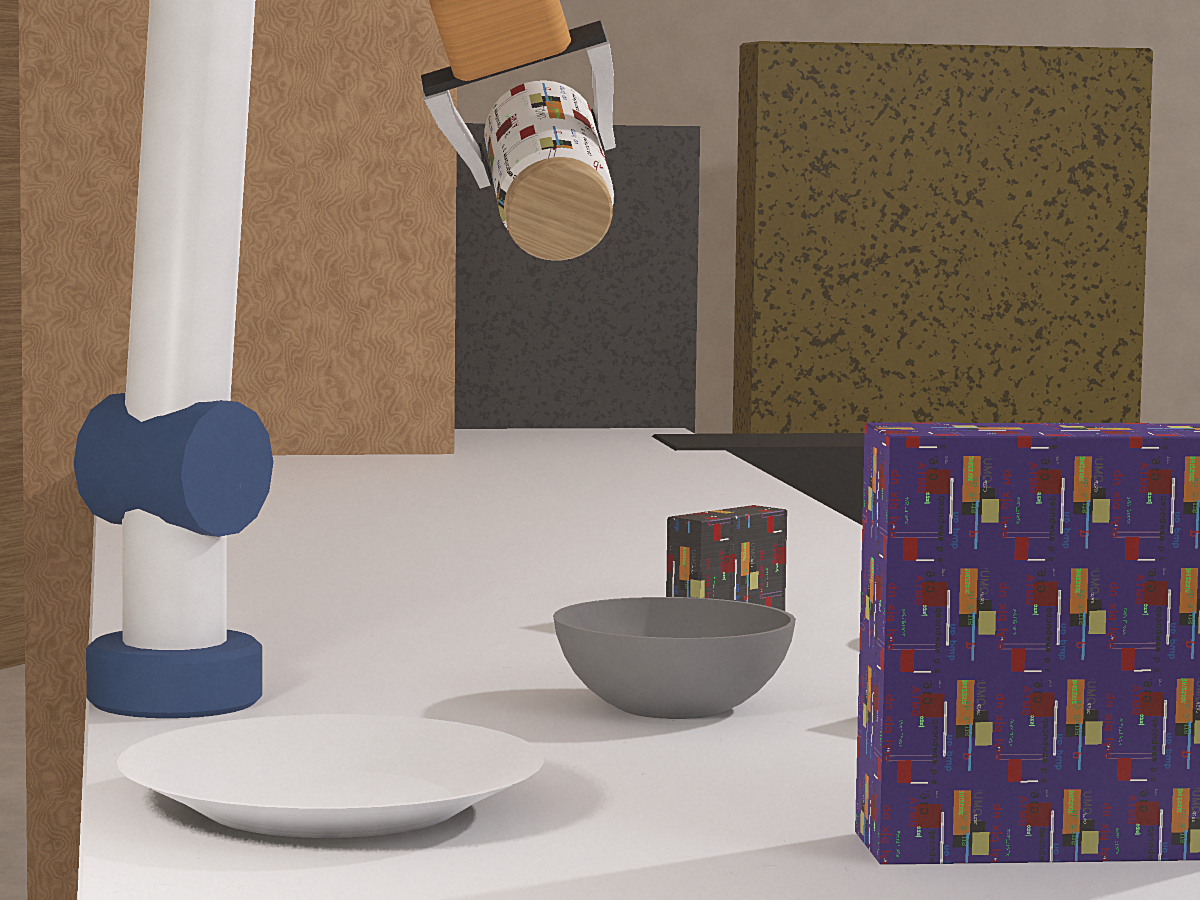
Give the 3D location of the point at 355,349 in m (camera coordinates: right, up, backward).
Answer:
(-0.239, 0.098, -2.797)

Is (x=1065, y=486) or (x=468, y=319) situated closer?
(x=1065, y=486)

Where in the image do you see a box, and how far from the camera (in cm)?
(729, 555), 186.9 cm

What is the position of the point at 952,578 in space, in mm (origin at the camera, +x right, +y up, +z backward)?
(156, -57, -1269)

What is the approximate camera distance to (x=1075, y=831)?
128.8cm

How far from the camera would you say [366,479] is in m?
2.619

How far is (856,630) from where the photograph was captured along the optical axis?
6.144ft

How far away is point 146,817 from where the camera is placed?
4.428ft

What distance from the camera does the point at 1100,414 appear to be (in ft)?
13.772

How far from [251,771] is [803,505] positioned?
44.18 inches

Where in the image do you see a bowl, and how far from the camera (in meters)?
[674, 663], 1.548 meters

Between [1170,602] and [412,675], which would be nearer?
[1170,602]

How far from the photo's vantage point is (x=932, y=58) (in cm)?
409.4

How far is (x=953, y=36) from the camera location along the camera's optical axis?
516.6 centimetres

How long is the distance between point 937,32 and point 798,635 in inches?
136.83

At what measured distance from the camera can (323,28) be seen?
2756 millimetres

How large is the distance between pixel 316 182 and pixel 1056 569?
1604mm

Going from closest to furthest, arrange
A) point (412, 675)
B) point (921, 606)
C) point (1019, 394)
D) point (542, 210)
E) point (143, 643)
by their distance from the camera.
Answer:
point (921, 606), point (143, 643), point (412, 675), point (542, 210), point (1019, 394)

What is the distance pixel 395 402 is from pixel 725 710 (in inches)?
49.56
